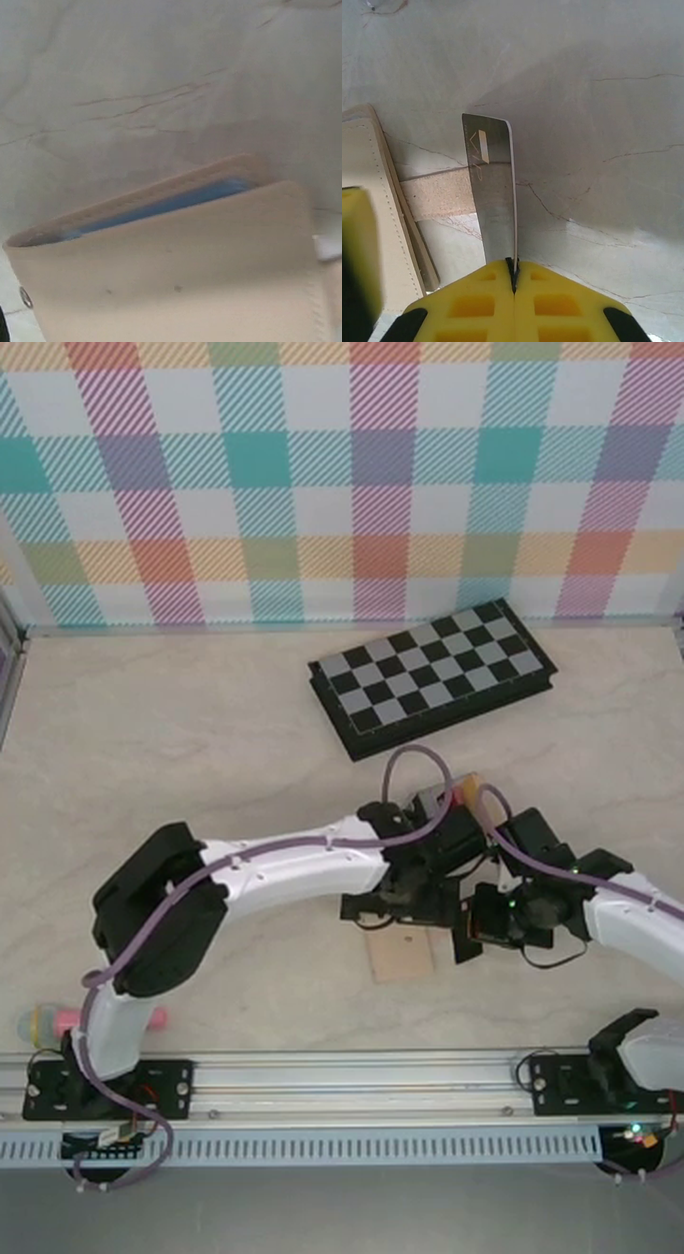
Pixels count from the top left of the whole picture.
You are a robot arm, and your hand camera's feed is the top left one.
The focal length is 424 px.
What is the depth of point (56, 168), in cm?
11.6
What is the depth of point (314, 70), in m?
0.111
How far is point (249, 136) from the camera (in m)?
0.115
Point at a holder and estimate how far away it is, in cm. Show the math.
Position in the image: (187, 308)
Edge pixels: (43, 334), (323, 285)
Span in the image = √((323 − 43)² + (334 − 285)²) = 284 px
Real span ≈ 7.9 cm
Distance = focal length × real span ÷ span in the image = 424 × 7.9 ÷ 284 = 11.8 cm
